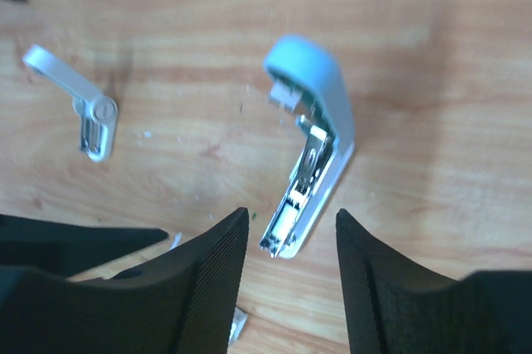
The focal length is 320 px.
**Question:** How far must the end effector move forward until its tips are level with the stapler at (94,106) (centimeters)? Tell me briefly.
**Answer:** 15.2 cm more.

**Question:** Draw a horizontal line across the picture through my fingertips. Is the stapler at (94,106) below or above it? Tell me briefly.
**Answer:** The stapler at (94,106) appears above the fingertips in the picture.

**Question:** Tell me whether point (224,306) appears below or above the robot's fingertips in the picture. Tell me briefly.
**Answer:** In the picture, point (224,306) is below the robot's fingertips.

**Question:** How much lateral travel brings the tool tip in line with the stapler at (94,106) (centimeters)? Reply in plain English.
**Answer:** 18.6 cm to the left to line up with the stapler at (94,106).

